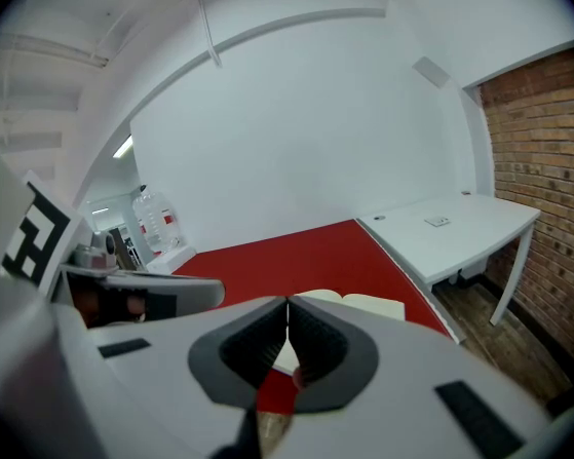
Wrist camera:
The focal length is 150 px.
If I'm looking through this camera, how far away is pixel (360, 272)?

0.422 m

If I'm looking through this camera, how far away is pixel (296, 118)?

0.698 m

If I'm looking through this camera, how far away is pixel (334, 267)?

0.489 m

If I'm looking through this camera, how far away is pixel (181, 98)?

0.690 m

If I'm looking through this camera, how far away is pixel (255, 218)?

0.884 m

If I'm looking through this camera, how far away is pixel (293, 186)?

0.810 m

